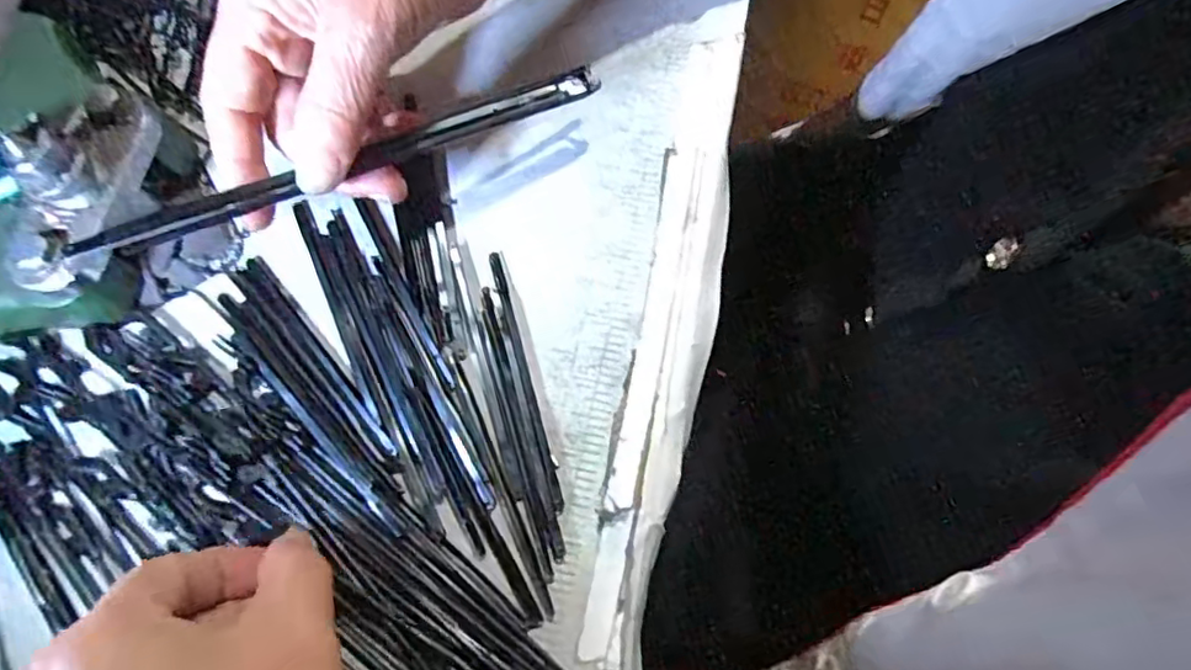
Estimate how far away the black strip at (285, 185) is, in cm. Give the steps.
Edges: (62, 256), (599, 81)
Physical span ~ 20.0 cm
Apparent span = sqrt((599 - 62)**2 + (256 - 81)**2) = 565 px
Focal length ~ 700 px
Distance from the camera = focal length * physical span / apparent span = 700 * 20.0 / 565 = 24.8 cm
